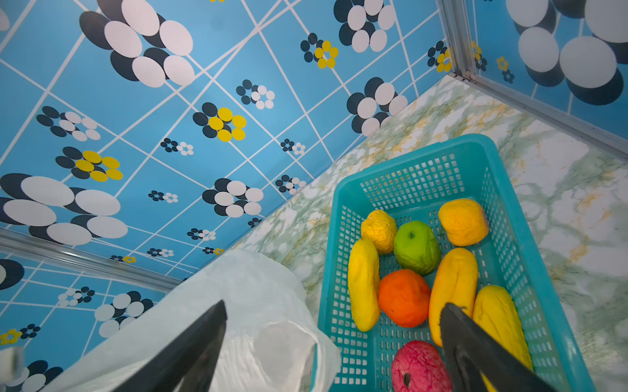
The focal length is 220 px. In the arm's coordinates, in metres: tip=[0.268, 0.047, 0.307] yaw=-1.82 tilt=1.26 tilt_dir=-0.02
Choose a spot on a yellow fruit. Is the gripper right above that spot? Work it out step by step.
Yellow fruit: at (461, 214)
Going straight down, the gripper lands at: (461, 365)
Error right in the image ~ 0.070 m
Error up in the image ~ 0.156 m
Image right, in the arm's axes = (cos(yaw), sin(yaw)) = (cos(-1.82), sin(-1.82)) = (-0.247, -0.969)
Image up, in the arm's axes = (-sin(yaw), cos(yaw)) = (0.969, -0.247)
Move = error right * image right + error up * image up = 0.070 * (-0.247, -0.969) + 0.156 * (0.969, -0.247) = (0.134, -0.106) m
Goal = tip + move = (0.268, 0.047) + (0.134, -0.106) = (0.402, -0.059) m
Distance to move = sqrt(0.134**2 + (-0.106)**2) = 0.171 m
Lined up (within 0.02 m)? 0.171 >= 0.02, so no
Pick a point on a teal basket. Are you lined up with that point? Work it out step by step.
Teal basket: at (454, 169)
Going straight down, the gripper lands at: (461, 365)
Error right in the image ~ 0.088 m (as if seen from straight overhead; perspective puts the point's pixel left of the landing spot)
Error up in the image ~ 0.231 m
Image right, in the arm's axes = (cos(yaw), sin(yaw)) = (cos(-1.82), sin(-1.82)) = (-0.247, -0.969)
Image up, in the arm's axes = (-sin(yaw), cos(yaw)) = (0.969, -0.247)
Move = error right * image right + error up * image up = 0.088 * (-0.247, -0.969) + 0.231 * (0.969, -0.247) = (0.202, -0.142) m
Goal = tip + move = (0.268, 0.047) + (0.202, -0.142) = (0.470, -0.095) m
Distance to move = sqrt(0.202**2 + (-0.142)**2) = 0.247 m
Lined up (within 0.02 m)? 0.247 >= 0.02, so no
